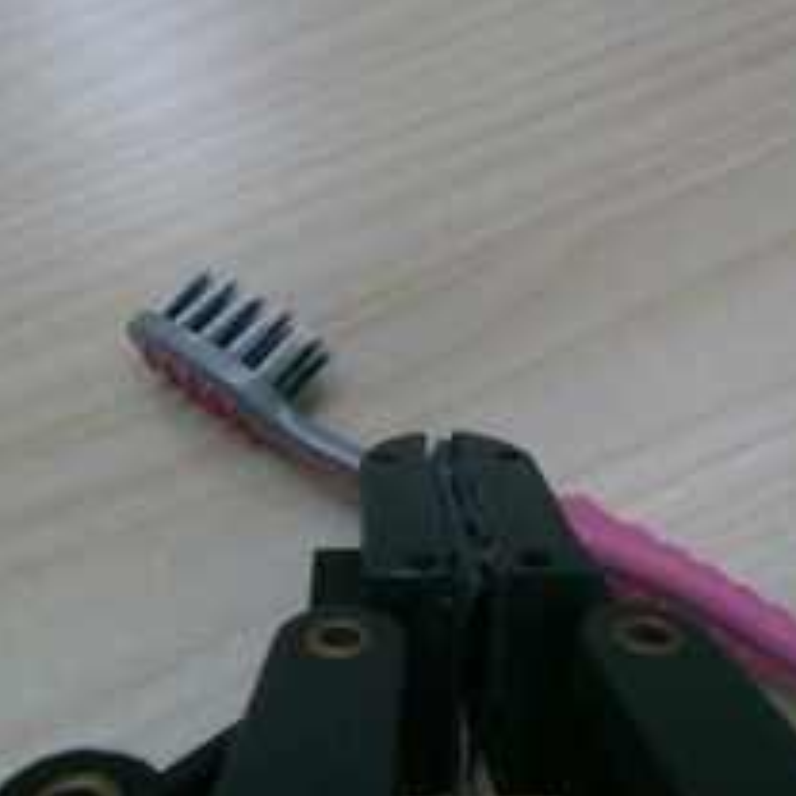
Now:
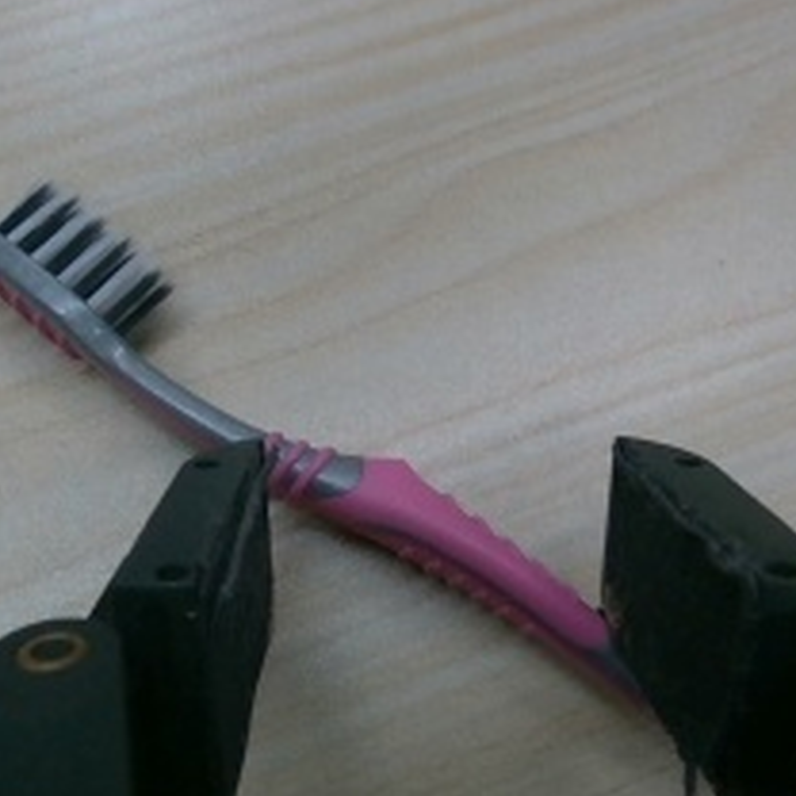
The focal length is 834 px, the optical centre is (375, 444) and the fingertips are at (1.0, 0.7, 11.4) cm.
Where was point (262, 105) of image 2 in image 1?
[392, 190]
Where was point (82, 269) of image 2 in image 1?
[247, 343]
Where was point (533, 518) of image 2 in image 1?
[723, 547]
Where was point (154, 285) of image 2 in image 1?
[314, 353]
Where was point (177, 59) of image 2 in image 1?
[309, 159]
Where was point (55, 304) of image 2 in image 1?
[226, 374]
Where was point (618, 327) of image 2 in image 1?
[773, 356]
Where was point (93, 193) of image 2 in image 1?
[245, 279]
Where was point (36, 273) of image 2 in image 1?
[205, 349]
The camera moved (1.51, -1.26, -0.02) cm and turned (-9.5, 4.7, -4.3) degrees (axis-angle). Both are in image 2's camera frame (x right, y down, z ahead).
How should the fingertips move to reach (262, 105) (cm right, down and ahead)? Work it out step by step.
Same point in image 1: (392, 190)
Lens distortion: small
With the camera's turn undone = (392, 190) rotated by (9.5, -4.7, 4.3) degrees = (348, 29)
Disparity in x = 348 - 262 = 86 px
Pixels from centre = 348 - 375 = -27 px
Depth = (focal length × move right - pixels from centre × move ahead) / disparity = (834 × 1.51 - (-27) × (-0.02)) / 86 = (1259.34 - 0.54) / 86 = 1258.8 / 86 = 14.6 cm
Right of the camera = (x - centre x) × depth / focal length = (262 - 375) × 14.6 / 834 = -2.0 cm
Down from the camera = (y - centre y) × depth / focal length = (105 - 444) × 14.6 / 834 = -5.9 cm
Offset = (right, down, depth) - fingertips = (-2.0, -5.9, 14.6) - (1.0, 0.7, 11.4) = (-3.0, -6.6, 3.2) cm
Is that point where the fingertips would close? no
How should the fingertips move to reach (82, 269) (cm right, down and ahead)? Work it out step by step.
Same point in image 1: (247, 343)
Lens distortion: small
With the camera's turn undone = (247, 343) rotated by (9.5, -4.7, 4.3) degrees = (184, 183)
Disparity in x = 184 - 82 = 102 px
Pixels from centre = 184 - 375 = -191 px
Depth = (focal length × move right - pixels from centre × move ahead) / disparity = (834 × 1.51 - (-191) × (-0.02)) / 102 = (1259.34 - 3.82) / 102 = 1255.52 / 102 = 12.3 cm
Right of the camera = (x - centre x) × depth / focal length = (82 - 375) × 12.3 / 834 = -4.3 cm
Down from the camera = (y - centre y) × depth / focal length = (269 - 444) × 12.3 / 834 = -2.6 cm
Offset = (right, down, depth) - fingertips = (-4.3, -2.6, 12.3) - (1.0, 0.7, 11.4) = (-5.3, -3.3, 0.9) cm
Is that point where the fingertips would close? no
